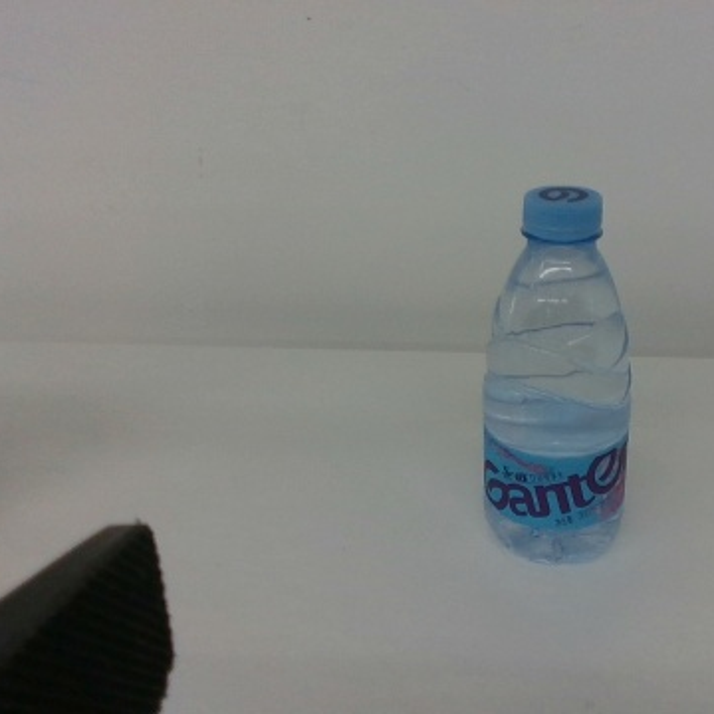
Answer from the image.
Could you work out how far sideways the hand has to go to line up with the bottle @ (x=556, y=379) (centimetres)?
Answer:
Just about 2.9 cm right.
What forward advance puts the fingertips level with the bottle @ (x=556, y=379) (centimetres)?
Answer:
Around 22.5 cm forward.
